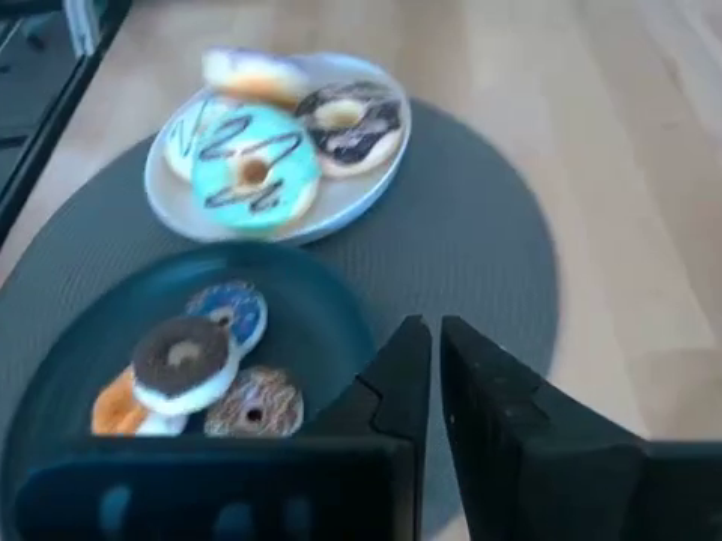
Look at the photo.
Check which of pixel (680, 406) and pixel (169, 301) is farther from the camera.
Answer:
pixel (169, 301)
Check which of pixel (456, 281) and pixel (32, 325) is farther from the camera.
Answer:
pixel (32, 325)
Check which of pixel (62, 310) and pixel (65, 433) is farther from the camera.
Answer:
pixel (62, 310)
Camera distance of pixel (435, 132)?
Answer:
36.4 cm
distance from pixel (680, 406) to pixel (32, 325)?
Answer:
39.2 cm
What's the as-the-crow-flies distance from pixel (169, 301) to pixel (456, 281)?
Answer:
17.4 cm
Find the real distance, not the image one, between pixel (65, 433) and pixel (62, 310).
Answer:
10.5 cm
